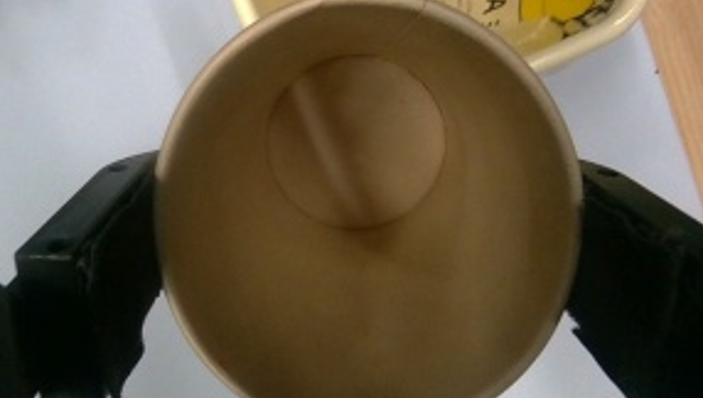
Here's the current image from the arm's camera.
Guess how far the spot at (77, 210) is from the lens.
around 0.071 m
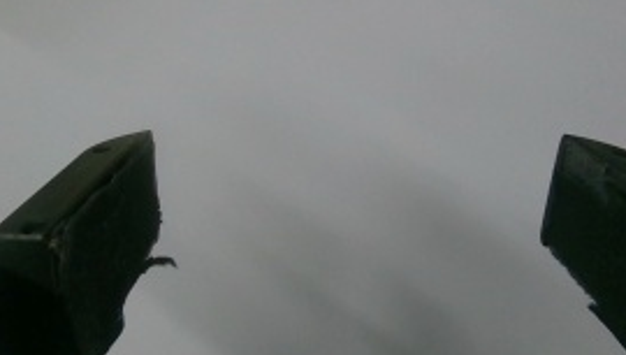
Guess how far the spot at (550, 288) is from the lens.
around 0.194 m
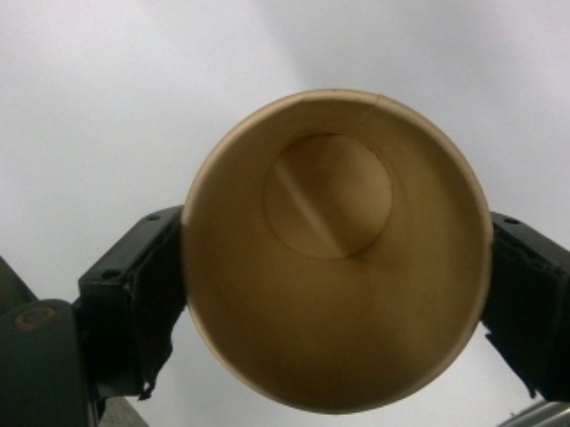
Guess how far the spot at (544, 217) is from the lens.
around 0.279 m
